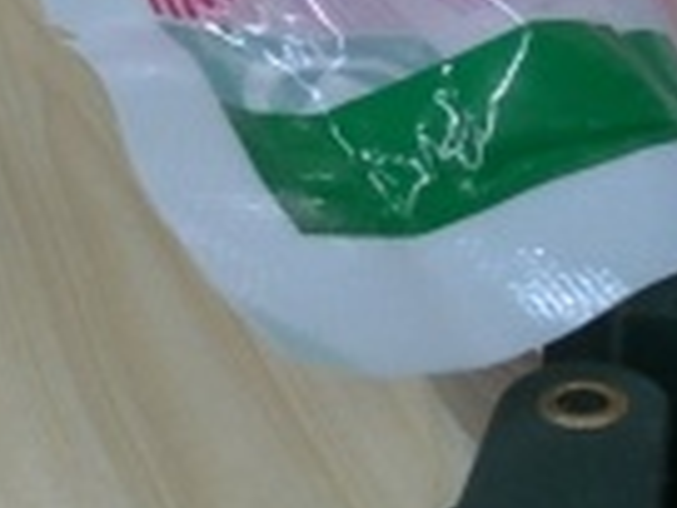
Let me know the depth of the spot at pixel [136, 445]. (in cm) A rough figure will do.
about 25 cm
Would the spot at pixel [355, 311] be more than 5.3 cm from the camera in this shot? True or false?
true
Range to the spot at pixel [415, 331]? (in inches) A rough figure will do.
about 3 in
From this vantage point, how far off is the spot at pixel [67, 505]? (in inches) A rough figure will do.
about 9 in
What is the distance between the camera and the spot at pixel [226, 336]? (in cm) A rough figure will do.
about 26 cm
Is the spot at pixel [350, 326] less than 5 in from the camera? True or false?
true
